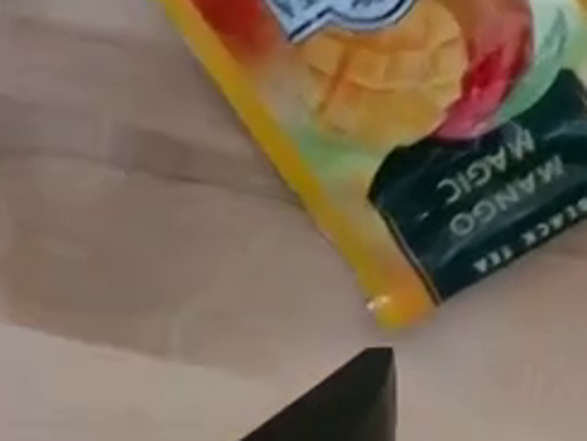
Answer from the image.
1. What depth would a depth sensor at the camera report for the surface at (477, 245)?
13.7 cm
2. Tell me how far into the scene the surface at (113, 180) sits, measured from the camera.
15.4 cm
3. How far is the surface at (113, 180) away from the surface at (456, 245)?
6.4 cm
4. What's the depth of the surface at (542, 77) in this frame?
12.8 cm
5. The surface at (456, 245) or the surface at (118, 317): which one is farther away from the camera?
The surface at (118, 317)
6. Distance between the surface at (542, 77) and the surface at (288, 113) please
4.4 cm
